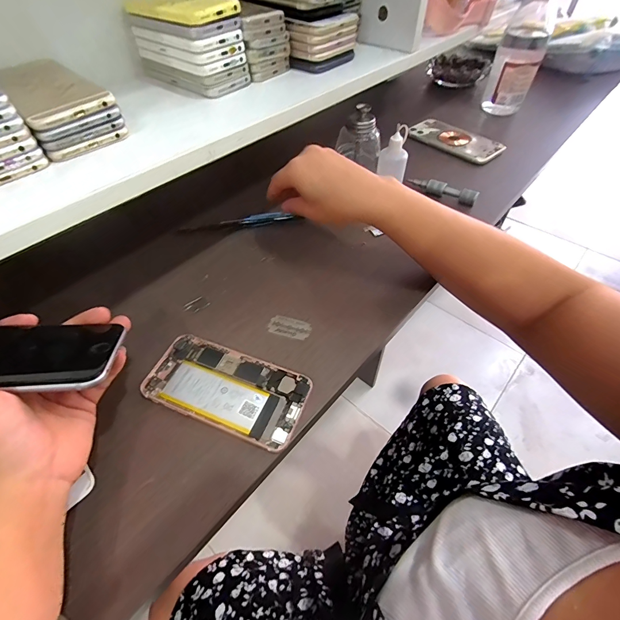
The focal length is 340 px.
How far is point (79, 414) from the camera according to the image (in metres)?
0.233

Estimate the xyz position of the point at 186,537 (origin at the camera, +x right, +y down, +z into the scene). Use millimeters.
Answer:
(-85, 157, 231)

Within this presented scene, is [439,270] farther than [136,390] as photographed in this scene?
Yes

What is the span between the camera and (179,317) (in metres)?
0.337

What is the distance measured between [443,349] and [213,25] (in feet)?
3.912

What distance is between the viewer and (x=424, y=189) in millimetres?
462

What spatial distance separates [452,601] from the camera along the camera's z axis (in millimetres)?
209

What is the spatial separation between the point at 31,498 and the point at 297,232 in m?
0.338

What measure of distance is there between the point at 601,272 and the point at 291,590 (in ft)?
5.996

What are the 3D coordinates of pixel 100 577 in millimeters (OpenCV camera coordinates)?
(-132, 169, 212)

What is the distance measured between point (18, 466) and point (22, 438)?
1.4 centimetres

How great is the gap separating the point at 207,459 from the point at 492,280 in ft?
0.972

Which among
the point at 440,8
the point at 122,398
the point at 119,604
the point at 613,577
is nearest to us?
the point at 613,577

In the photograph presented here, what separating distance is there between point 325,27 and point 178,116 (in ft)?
0.612

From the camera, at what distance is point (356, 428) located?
1113 mm

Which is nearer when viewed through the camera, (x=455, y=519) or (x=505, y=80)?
(x=455, y=519)

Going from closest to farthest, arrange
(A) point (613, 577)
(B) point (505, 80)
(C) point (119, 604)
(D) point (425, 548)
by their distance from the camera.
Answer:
(A) point (613, 577) → (C) point (119, 604) → (D) point (425, 548) → (B) point (505, 80)

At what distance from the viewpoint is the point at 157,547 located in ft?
0.742

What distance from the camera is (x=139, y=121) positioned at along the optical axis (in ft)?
1.020

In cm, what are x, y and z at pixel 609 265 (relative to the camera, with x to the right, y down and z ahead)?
(135.0, -20.1, 151.2)

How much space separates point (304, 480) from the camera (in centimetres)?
102.6

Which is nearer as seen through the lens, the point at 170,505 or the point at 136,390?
the point at 170,505

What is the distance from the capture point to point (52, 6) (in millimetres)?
317
